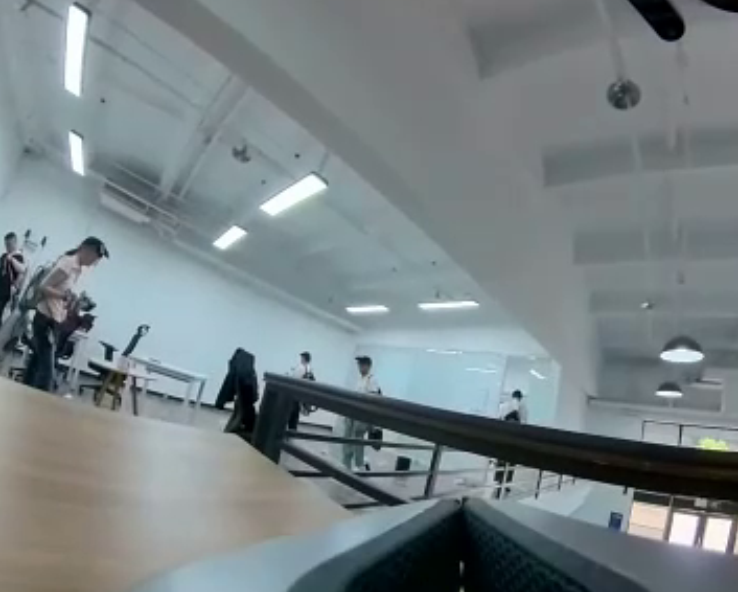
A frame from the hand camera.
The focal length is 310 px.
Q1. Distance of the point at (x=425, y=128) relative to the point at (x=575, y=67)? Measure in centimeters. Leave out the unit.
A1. 159

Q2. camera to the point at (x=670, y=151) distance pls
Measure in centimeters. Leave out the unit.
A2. 225

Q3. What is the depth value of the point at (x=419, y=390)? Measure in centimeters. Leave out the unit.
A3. 608

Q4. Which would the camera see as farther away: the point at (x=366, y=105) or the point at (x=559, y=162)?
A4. point at (x=559, y=162)

